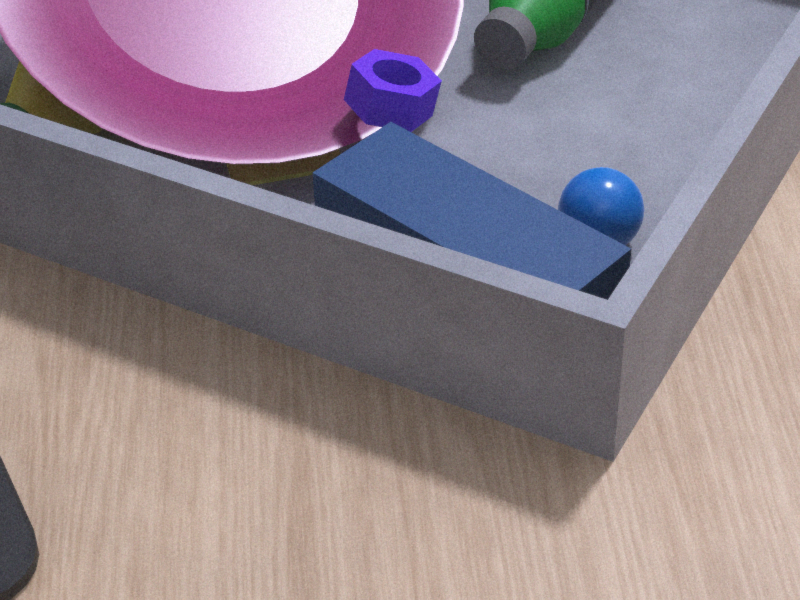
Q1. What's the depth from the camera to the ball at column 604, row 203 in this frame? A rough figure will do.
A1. 0.80 meters

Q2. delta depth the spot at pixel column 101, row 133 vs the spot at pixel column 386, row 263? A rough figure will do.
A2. 0.18 meters

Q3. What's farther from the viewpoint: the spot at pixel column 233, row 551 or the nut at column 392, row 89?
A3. The nut at column 392, row 89

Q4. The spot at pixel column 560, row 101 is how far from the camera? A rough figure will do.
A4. 0.92 meters

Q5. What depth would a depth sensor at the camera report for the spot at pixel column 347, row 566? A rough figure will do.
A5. 0.69 meters

